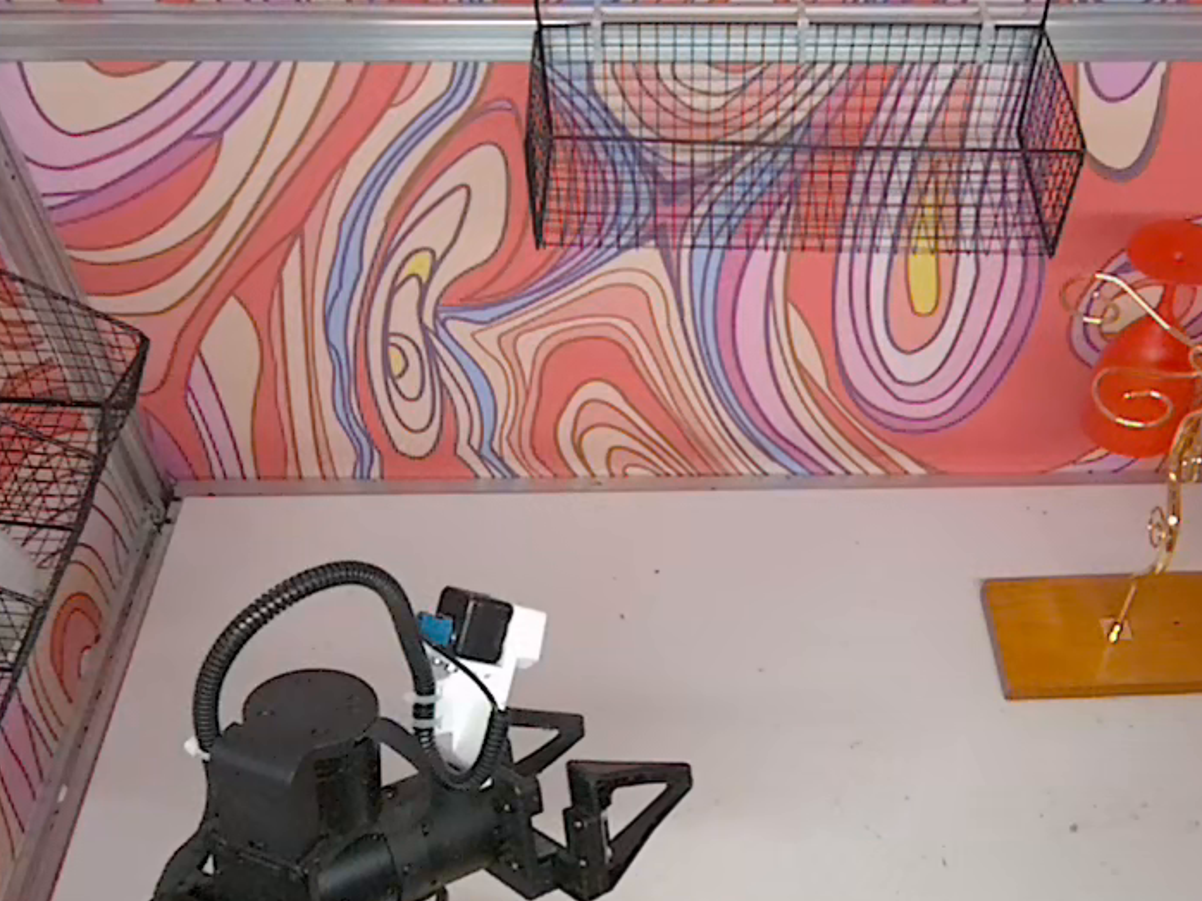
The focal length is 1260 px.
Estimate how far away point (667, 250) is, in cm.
109.8
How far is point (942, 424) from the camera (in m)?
1.24
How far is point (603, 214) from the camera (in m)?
1.07
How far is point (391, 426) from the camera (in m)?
1.22
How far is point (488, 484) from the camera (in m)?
1.27
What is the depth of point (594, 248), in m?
1.09
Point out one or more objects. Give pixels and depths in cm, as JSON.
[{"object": "orange wooden rack base", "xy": [1128, 633], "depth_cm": 110.6}, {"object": "red wine glass", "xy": [1147, 376], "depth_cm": 96.5}]
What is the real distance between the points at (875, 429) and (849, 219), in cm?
22.9
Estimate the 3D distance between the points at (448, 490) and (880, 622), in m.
0.46
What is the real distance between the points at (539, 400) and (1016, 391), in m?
0.46
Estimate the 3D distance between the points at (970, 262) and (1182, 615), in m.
0.36
